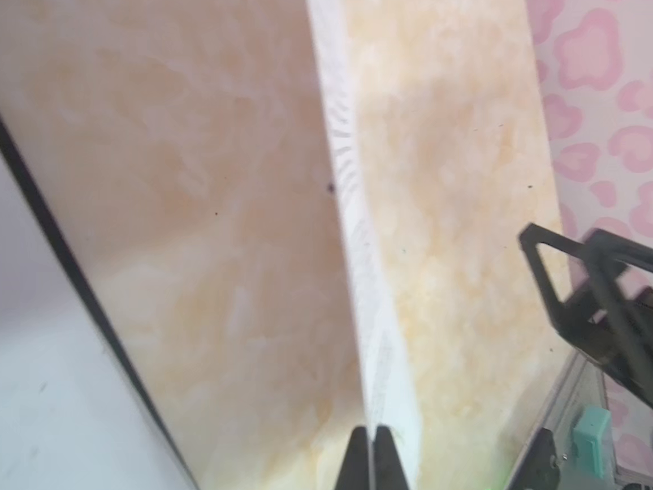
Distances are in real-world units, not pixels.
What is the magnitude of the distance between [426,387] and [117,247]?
0.221 meters

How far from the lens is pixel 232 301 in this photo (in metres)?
0.191

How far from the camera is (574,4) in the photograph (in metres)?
0.416

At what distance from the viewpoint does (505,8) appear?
0.365 m

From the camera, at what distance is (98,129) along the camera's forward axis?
6.19 inches

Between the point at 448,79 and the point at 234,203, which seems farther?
the point at 448,79

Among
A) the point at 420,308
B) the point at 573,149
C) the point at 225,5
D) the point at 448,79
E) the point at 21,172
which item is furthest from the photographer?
the point at 573,149

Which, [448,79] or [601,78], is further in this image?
[601,78]

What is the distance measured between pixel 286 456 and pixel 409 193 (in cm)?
17.3

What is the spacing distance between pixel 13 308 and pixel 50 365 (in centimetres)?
2.2

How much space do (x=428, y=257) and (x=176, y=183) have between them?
0.602 ft

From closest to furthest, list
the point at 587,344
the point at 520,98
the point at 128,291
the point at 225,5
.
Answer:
the point at 128,291 < the point at 225,5 < the point at 587,344 < the point at 520,98

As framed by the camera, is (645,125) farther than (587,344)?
Yes

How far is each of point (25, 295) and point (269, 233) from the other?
96 mm

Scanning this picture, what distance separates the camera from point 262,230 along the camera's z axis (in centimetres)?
20.0

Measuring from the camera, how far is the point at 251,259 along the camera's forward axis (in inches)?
7.74

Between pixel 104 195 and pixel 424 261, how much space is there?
20.4 centimetres

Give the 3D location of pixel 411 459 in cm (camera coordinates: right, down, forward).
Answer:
(6.2, 14.2, 27.1)

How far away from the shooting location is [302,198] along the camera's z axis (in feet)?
0.703

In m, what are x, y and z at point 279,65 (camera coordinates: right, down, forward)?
(-0.024, -0.090, 0.205)

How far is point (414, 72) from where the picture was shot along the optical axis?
27.5 cm

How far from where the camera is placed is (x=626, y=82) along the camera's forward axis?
40.8cm

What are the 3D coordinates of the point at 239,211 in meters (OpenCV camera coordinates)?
(-0.041, -0.015, 0.193)
